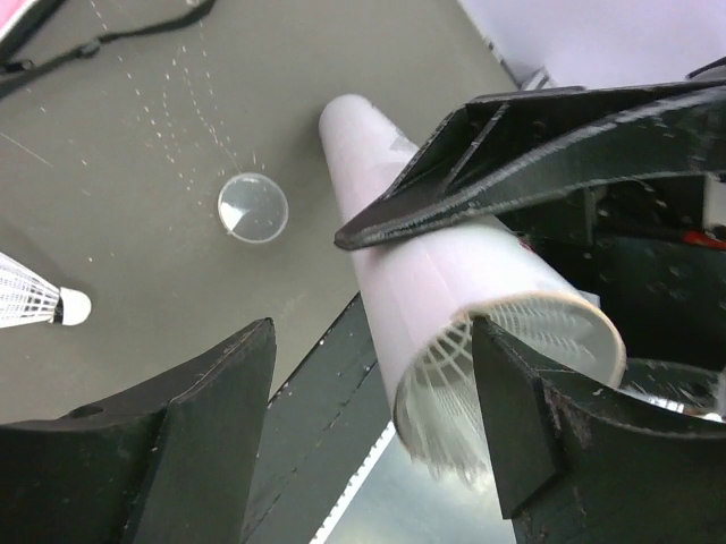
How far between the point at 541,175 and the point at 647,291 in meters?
0.068

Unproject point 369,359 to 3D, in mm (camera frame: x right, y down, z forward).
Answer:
(0, 91, 463)

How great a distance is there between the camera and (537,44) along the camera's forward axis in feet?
2.104

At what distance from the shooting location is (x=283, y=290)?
427mm

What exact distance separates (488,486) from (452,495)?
0.057 metres

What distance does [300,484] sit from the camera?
0.409m

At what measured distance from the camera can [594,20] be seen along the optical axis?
574 millimetres

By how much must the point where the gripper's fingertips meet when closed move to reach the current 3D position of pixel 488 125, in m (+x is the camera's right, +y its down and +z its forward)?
(0.043, -0.073, 0.013)

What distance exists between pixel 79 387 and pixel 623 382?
363 millimetres

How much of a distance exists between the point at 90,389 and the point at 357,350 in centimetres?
23.7

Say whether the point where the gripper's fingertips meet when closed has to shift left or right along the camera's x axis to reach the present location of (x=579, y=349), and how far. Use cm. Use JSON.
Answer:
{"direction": "right", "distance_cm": 6.2}

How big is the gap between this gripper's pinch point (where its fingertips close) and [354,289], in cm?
31.9

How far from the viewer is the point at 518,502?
0.099 meters

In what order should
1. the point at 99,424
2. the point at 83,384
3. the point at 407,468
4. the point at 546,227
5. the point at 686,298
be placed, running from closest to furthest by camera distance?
the point at 99,424
the point at 686,298
the point at 546,227
the point at 83,384
the point at 407,468

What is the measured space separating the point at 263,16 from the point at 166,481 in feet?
1.589

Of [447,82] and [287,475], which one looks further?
[447,82]

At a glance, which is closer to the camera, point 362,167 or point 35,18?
point 362,167

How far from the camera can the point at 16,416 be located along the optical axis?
0.315 meters

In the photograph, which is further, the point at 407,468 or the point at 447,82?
the point at 447,82

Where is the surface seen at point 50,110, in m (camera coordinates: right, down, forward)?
(-0.251, -0.128, 0.345)

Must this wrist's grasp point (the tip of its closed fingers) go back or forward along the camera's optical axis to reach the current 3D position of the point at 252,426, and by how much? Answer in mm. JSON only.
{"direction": "back", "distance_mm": 28}

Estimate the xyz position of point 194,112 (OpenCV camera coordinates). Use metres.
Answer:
(-0.160, -0.147, 0.403)

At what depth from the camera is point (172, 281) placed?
0.378m

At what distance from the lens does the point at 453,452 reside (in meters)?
0.135

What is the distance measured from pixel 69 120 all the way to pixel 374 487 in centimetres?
43.2

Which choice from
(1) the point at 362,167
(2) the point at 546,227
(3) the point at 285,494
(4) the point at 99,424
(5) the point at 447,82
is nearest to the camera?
(4) the point at 99,424

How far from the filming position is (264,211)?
0.426 m
